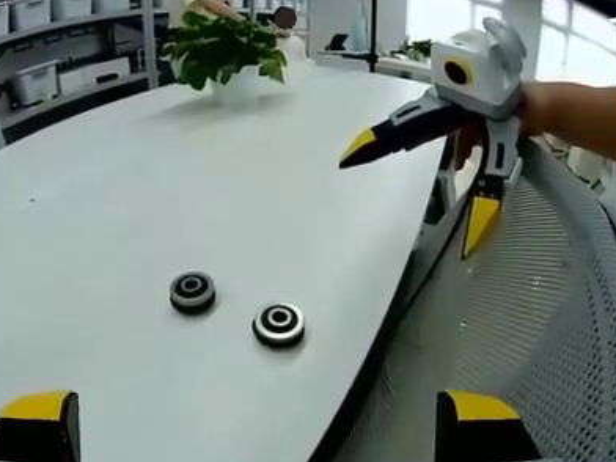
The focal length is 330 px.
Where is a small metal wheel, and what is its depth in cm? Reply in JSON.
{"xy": [277, 326], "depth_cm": 26.8}
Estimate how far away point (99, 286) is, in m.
0.324
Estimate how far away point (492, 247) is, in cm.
24.6
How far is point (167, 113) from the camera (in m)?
0.886
